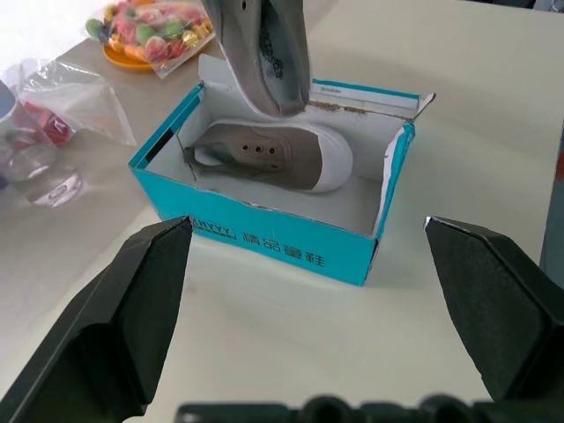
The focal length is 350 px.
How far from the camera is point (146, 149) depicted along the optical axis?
0.318 m

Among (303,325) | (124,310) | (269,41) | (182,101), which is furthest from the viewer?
(182,101)

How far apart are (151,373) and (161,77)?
512 millimetres

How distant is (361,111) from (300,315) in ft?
0.595

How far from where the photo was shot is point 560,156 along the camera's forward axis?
357 mm

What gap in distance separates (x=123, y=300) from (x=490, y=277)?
73 millimetres

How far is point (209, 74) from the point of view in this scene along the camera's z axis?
1.152 feet

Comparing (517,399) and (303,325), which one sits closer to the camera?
(517,399)

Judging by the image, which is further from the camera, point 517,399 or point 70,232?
point 70,232

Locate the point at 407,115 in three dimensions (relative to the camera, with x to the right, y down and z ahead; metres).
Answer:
(0.135, -0.104, 0.367)

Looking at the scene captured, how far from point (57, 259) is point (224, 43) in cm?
29.7

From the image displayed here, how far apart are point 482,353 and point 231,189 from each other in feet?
1.027

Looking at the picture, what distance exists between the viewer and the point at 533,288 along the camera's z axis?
62 millimetres

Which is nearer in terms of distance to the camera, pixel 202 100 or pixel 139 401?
pixel 139 401

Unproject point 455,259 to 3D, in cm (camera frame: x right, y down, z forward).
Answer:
(4.4, 1.2, 8.7)

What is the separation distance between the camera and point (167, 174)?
0.345 metres

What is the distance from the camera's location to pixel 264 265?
312 mm

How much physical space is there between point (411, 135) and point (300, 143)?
0.307 ft

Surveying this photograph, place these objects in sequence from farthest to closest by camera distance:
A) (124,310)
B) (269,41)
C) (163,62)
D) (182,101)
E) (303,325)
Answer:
(163,62), (182,101), (303,325), (269,41), (124,310)

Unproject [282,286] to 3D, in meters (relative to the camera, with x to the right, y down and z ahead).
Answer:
(0.001, 0.064, 0.299)

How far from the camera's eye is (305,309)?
28.5 cm

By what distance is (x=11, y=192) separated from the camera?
0.425m

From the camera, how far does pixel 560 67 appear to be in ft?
1.416
